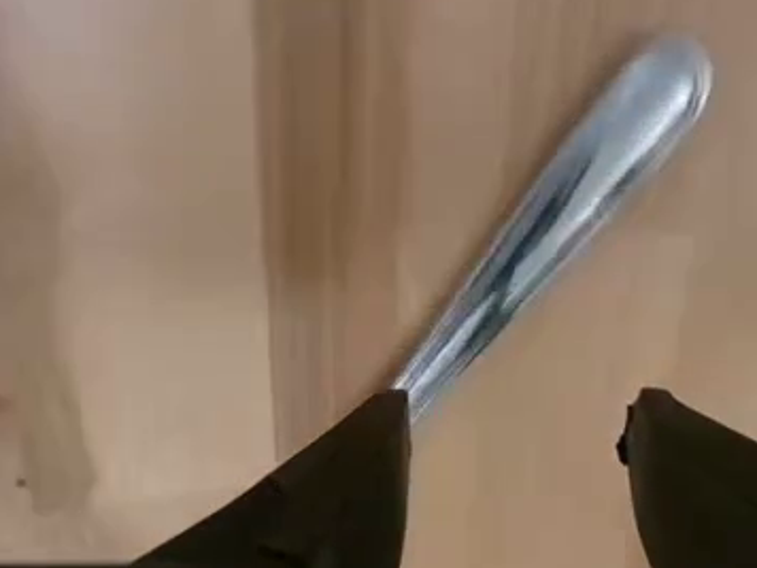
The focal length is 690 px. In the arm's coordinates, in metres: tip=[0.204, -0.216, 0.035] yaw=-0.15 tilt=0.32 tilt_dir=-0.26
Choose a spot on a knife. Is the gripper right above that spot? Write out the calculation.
Knife: at (551, 226)
Where the gripper would land: (453, 336)
Offset right in the picture ≈ 0.020 m
Offset up in the picture ≈ 0.021 m
Picture right, in the arm's axes = (cos(yaw), sin(yaw)) = (cos(-0.15), sin(-0.15)) = (0.989, -0.149)
Picture up, in the arm's axes = (-sin(yaw), cos(yaw)) = (0.149, 0.989)
Move = offset right × picture right + offset up × picture up = 0.020 × (0.989, -0.149) + 0.021 × (0.149, 0.989) = (0.023, 0.018) m
Target = tip + move = (0.204, -0.216) + (0.023, 0.018) = (0.227, -0.198) m
Length of the move = √(0.023² + 0.018²) = 0.029 m
Lined up (within 0.02 m)? 0.029 ≥ 0.02, so no
